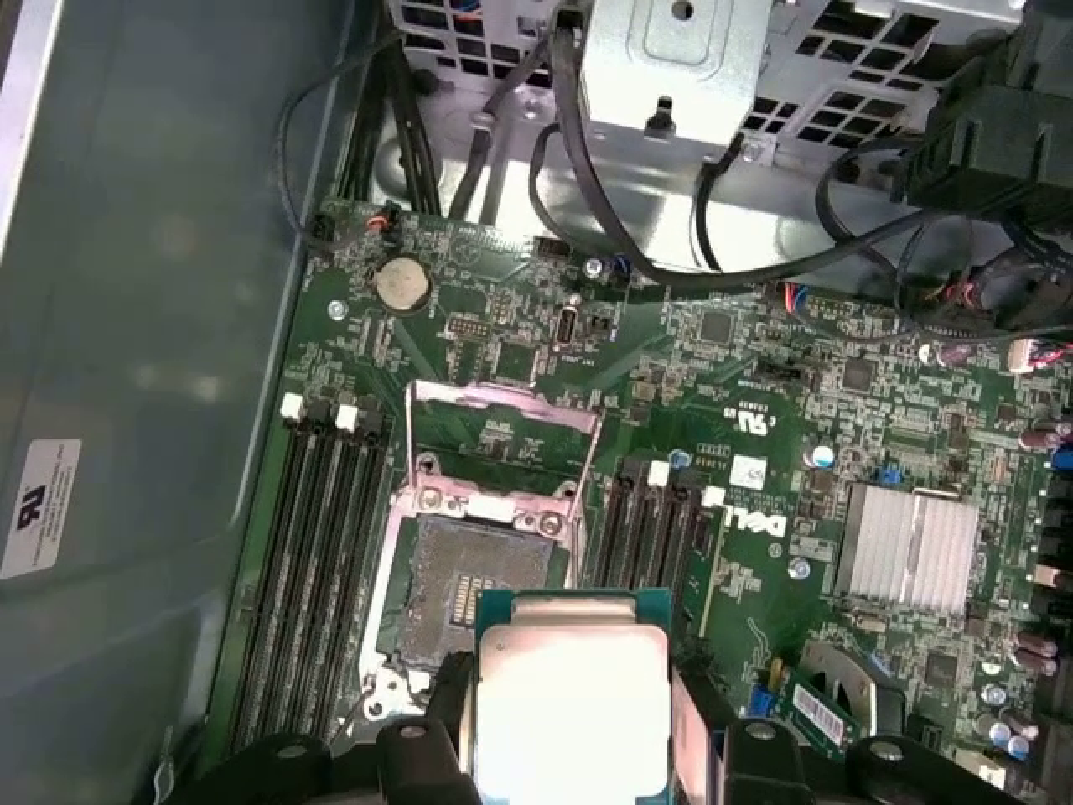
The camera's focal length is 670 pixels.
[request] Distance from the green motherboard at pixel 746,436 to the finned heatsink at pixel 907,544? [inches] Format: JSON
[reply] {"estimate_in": 2.8}
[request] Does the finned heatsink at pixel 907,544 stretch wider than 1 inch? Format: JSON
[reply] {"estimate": true}
